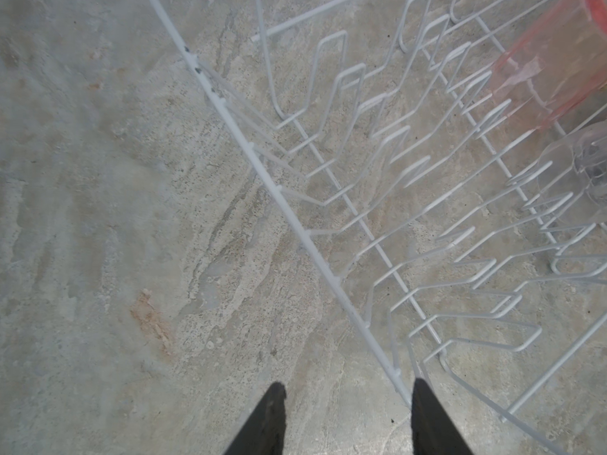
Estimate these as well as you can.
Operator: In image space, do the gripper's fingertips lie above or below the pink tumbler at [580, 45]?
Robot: The gripper's fingertips appear below the pink tumbler at [580, 45] in the camera image.
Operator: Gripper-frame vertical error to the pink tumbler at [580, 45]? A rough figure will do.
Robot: Move the gripper 12 cm up.
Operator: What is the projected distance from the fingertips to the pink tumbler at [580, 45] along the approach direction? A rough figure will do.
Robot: About 17 cm.
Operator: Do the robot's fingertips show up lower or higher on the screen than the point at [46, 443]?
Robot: The robot's fingertips are higher in the picture.
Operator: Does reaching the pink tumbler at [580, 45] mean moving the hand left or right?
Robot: Hmm, right.
